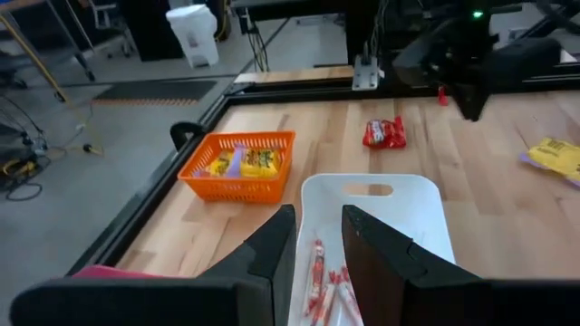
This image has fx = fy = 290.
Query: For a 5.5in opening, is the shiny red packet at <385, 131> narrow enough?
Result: yes
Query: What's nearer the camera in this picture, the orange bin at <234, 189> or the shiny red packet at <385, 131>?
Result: orange bin
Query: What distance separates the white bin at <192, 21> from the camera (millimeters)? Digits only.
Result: 3221
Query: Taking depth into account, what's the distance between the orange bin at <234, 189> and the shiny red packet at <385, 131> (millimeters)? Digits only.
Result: 258
